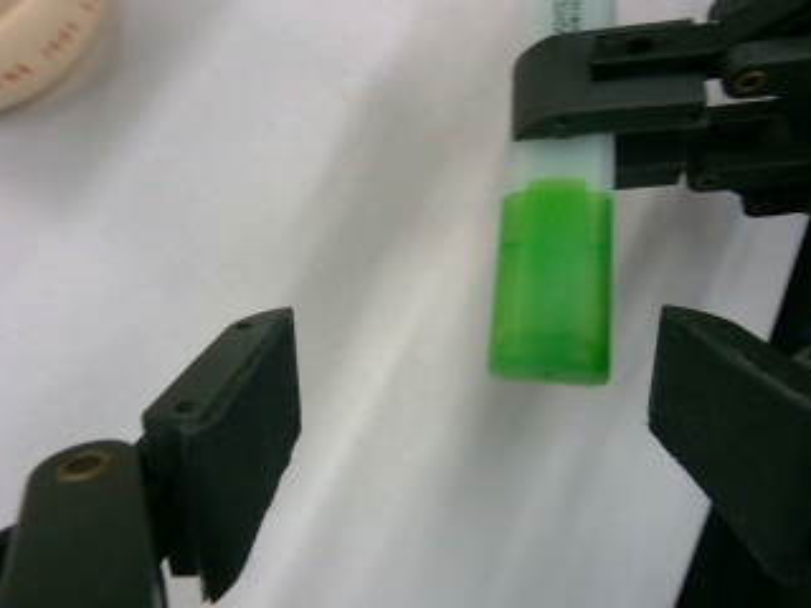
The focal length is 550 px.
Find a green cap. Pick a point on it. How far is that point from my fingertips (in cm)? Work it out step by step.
Where the fingertips would meet: at (480, 340), depth ≈ 11.4 cm
Green cap: at (551, 279), depth ≈ 11.4 cm
Forward = object depth - fingertip depth = 11.4 - 11.4 = 0.0 cm
Right of the fingertips ≈ 1.5 cm
Down from the fingertips ≈ -1.3 cm
Straight-line distance = √(forward² + right² + down²) = √(0.0² + 1.5² + (-1.3)²) = 2.0 cm
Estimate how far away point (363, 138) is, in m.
0.20
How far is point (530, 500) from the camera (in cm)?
18.7
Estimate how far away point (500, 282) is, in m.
0.12
